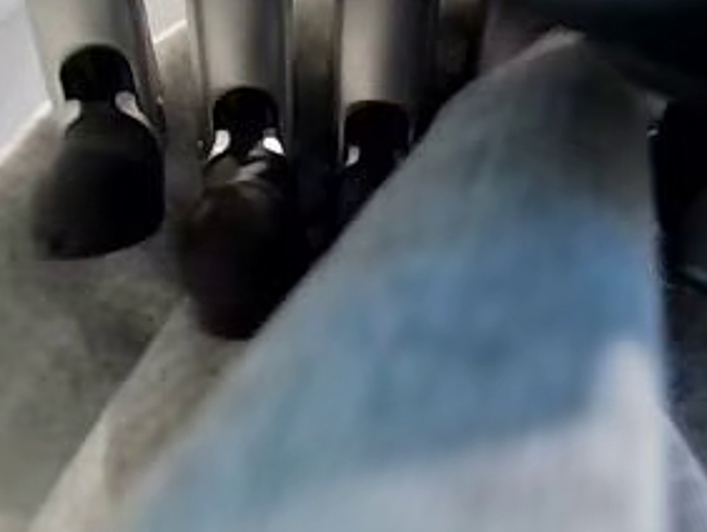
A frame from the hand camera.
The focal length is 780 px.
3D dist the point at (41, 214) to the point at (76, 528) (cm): 4.6
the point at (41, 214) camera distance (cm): 10.3
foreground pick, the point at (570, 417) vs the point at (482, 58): point at (570, 417)
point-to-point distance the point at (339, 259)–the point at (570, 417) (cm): 2.8
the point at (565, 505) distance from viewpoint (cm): 6.2
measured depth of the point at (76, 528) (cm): 7.3
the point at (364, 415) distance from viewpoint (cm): 6.7
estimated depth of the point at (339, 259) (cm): 8.3
